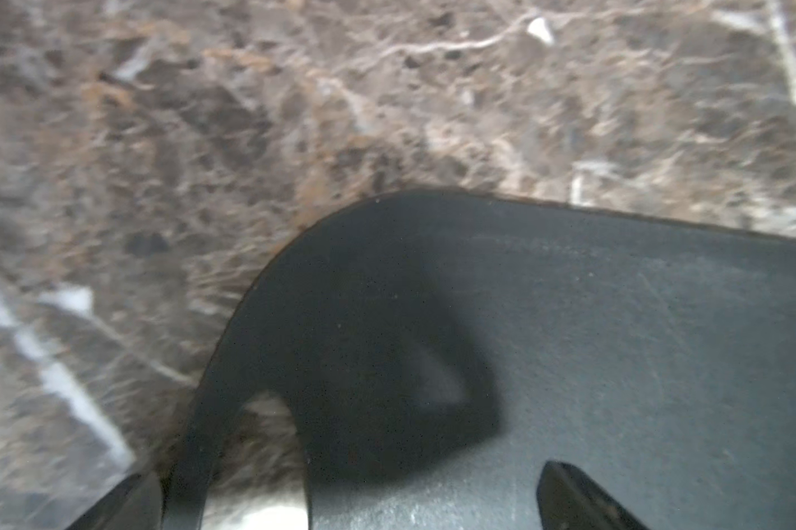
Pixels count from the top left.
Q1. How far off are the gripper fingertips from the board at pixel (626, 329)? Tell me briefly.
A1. 9.6 cm away.

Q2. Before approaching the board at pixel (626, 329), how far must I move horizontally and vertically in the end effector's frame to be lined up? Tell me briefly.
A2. Shift 8.6 cm right and 2.3 cm up.

